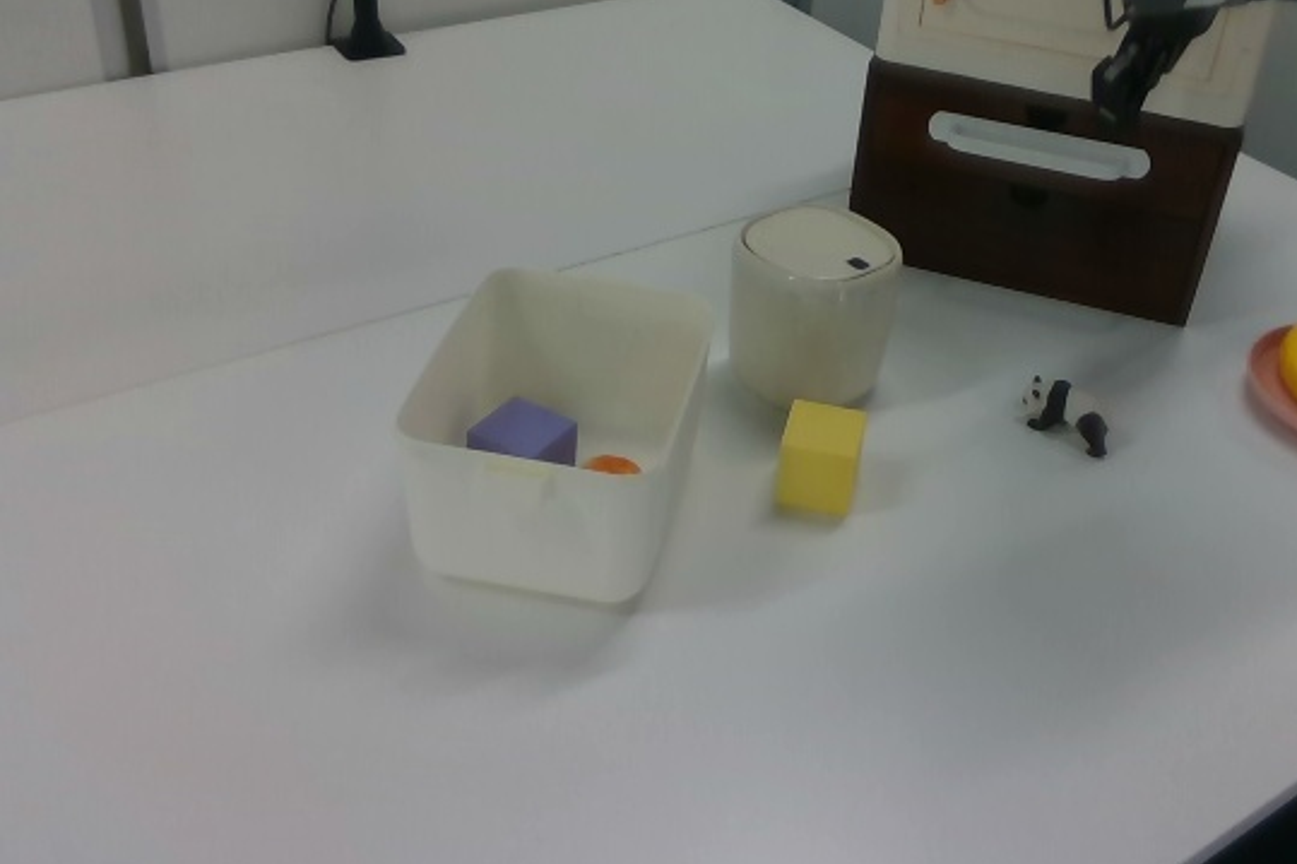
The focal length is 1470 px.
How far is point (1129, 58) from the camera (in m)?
1.168
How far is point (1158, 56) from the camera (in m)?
1.180
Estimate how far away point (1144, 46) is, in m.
1.162
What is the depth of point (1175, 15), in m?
1.129
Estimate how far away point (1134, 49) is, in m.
1.169
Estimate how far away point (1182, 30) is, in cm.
114.1
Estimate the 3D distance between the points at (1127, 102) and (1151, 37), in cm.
8.0
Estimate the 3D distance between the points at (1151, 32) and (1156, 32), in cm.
0.4
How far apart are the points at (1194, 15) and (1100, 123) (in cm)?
15.0
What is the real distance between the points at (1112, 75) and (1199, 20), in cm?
7.7
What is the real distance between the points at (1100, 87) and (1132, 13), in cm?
6.7
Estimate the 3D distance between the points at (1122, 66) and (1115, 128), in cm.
9.8
